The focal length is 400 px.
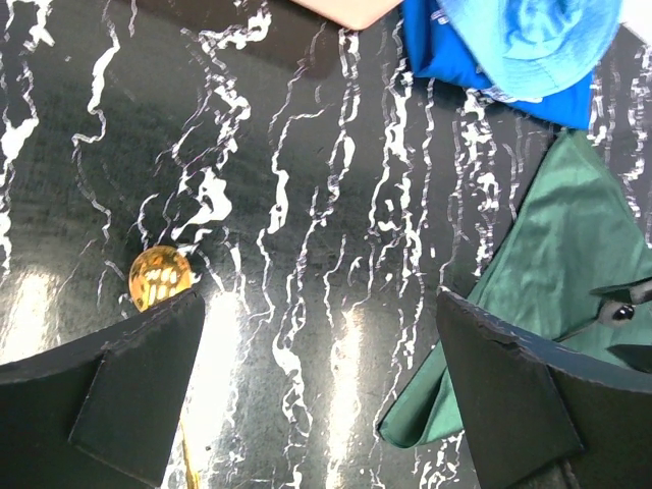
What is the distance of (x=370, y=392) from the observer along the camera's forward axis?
359mm

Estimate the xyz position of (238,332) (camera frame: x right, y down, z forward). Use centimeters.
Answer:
(-6.8, 6.5, 30.6)

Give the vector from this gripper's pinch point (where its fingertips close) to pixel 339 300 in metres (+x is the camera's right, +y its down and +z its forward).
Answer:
(0.013, 0.026, 0.199)

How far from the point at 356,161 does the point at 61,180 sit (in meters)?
0.228

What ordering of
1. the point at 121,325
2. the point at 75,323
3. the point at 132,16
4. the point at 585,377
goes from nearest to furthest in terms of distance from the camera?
1. the point at 585,377
2. the point at 121,325
3. the point at 75,323
4. the point at 132,16

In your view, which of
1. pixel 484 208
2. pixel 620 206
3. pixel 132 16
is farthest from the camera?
pixel 620 206

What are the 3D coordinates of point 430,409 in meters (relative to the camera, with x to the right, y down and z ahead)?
(0.102, 0.158, 0.389)

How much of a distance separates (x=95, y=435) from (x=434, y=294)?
357 millimetres

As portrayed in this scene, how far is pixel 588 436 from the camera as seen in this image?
0.217 feet

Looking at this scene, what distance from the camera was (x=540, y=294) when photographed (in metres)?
0.475

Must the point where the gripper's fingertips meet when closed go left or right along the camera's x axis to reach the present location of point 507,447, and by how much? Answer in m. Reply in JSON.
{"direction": "right", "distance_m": 0.045}

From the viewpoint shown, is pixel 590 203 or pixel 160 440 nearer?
pixel 160 440

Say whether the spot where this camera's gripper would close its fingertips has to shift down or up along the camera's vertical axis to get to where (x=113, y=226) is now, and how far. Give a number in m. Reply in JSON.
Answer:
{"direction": "up", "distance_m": 0.034}

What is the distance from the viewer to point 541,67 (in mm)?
445

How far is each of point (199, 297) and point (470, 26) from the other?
36.8 centimetres

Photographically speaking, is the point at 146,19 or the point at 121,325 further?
the point at 146,19

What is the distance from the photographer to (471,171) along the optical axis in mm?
430

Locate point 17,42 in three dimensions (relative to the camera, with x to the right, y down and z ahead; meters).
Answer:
(-0.194, -0.129, 0.247)

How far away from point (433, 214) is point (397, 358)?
0.146 meters

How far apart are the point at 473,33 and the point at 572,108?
0.205 meters

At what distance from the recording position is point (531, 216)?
1.551 ft

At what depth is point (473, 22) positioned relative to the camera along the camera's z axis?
0.370m

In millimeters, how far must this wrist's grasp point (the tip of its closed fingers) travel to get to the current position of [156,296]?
149

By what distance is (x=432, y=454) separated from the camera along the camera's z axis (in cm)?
39.0

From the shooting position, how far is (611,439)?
2.42 inches

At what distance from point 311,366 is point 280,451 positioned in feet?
0.233

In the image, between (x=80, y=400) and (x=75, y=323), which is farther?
(x=75, y=323)
